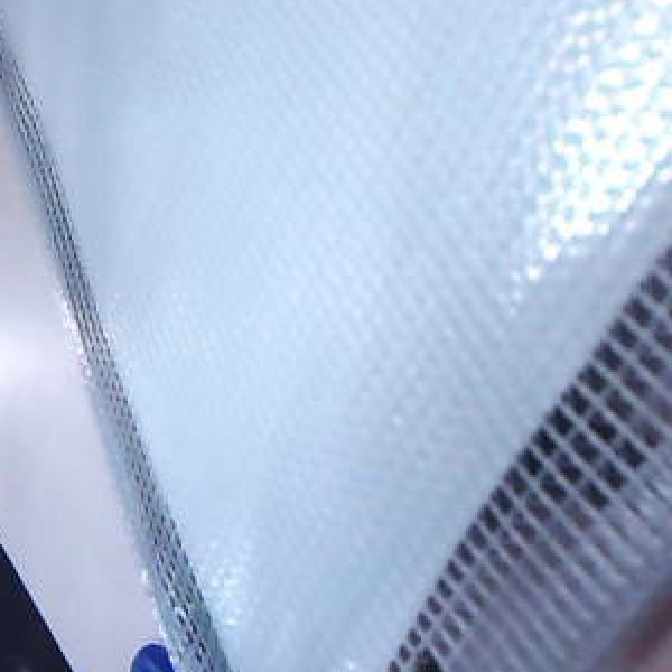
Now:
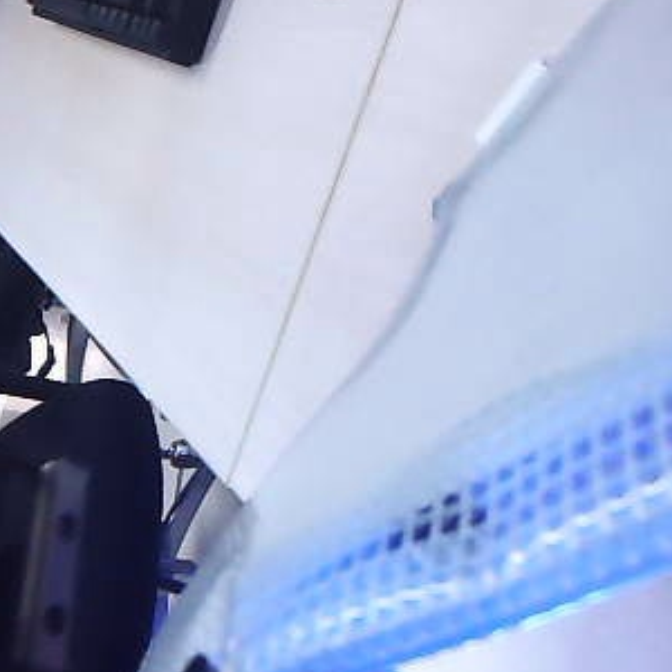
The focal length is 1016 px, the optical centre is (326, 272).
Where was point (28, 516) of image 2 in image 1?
moved
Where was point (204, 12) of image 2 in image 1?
out of view
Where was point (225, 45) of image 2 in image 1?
out of view
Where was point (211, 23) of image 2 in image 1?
out of view
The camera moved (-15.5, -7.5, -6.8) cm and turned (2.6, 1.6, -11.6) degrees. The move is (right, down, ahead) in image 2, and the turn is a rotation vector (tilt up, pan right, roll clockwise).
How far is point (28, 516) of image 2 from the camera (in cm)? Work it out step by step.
Same point in image 1: it moved, so can't triangulate
Depth ≈ 22.5 cm
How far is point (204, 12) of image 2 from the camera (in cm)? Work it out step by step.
Same point in image 1: out of view, so can't triangulate
Depth ≈ 65.3 cm
